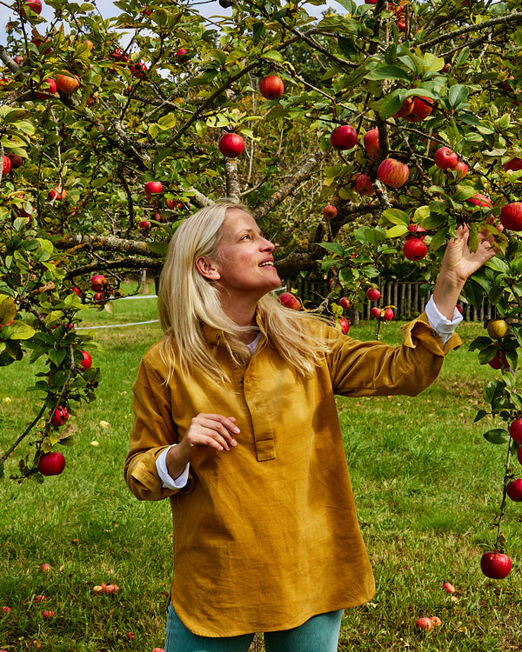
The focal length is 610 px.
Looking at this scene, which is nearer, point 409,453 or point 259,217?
point 259,217

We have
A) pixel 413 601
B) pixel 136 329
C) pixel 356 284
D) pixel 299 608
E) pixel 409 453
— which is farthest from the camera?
pixel 136 329

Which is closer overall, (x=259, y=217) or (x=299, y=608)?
(x=299, y=608)

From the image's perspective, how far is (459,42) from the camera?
3498 mm

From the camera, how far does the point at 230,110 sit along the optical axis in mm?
2146

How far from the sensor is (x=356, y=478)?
421 centimetres

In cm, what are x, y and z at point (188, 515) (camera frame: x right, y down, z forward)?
(-19, 48, 157)

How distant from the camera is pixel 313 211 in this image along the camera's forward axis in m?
5.56

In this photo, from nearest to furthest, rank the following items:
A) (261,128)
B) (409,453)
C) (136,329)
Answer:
1. (409,453)
2. (261,128)
3. (136,329)

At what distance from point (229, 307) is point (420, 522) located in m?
2.43

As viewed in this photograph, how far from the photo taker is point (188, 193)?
7.75 feet

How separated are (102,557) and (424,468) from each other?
2299 mm

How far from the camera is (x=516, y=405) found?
1.59m

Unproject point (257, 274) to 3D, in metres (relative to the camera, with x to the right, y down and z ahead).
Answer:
(-0.01, -0.14, 1.64)

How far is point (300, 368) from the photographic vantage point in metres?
1.63

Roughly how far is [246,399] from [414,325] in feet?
1.51

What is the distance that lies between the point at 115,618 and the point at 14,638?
43 centimetres

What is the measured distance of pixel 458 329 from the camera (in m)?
9.56

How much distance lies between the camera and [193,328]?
1653 millimetres

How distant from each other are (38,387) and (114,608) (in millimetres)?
1502

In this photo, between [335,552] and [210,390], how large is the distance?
0.55 m

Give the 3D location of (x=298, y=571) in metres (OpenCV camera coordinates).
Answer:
(0.09, 0.61, 1.53)

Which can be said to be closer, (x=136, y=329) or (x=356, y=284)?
(x=356, y=284)
